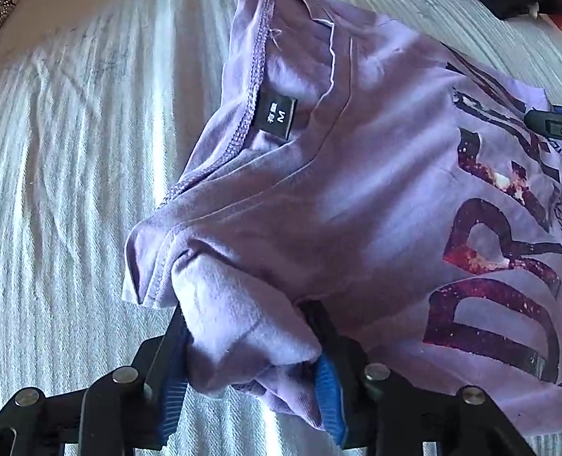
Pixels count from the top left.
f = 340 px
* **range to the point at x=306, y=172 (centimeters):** 13.0
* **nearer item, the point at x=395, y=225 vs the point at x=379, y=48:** point at x=395, y=225
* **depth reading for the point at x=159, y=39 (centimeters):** 18.2
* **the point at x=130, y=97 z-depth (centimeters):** 16.1
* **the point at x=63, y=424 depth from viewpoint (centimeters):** 5.8
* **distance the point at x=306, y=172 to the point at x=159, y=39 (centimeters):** 14.2
